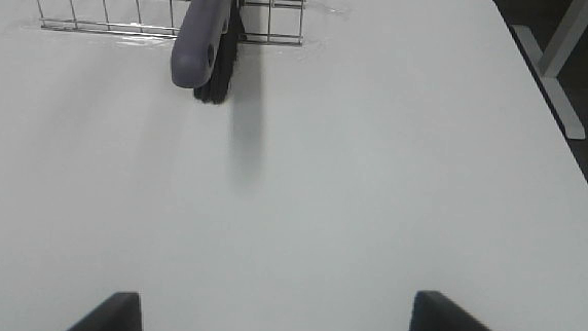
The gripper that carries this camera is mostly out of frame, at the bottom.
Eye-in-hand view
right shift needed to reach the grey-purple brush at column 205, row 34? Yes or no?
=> no
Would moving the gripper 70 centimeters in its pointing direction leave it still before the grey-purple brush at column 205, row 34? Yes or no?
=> no
